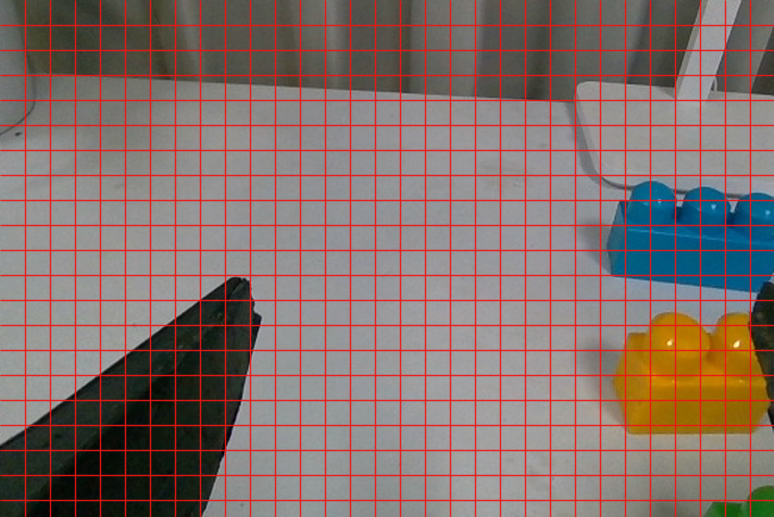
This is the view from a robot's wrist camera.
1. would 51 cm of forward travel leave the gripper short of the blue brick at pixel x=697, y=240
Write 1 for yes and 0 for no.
0
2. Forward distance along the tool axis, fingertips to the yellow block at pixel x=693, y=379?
11.4 cm
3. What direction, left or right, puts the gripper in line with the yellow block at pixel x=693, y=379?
right
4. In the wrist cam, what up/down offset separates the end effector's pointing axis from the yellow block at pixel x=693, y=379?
14.5 cm down
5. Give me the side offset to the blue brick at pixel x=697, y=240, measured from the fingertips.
14.7 cm to the right
